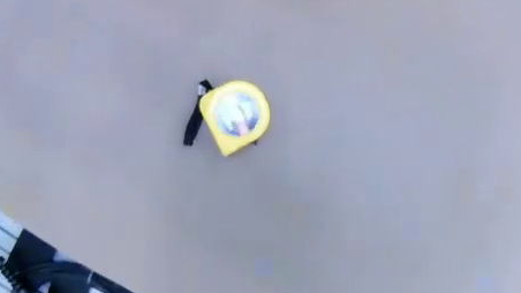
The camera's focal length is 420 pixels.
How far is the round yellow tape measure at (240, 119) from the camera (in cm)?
38.7
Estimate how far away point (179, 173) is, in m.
0.391
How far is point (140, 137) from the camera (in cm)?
38.2
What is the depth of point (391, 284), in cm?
43.0
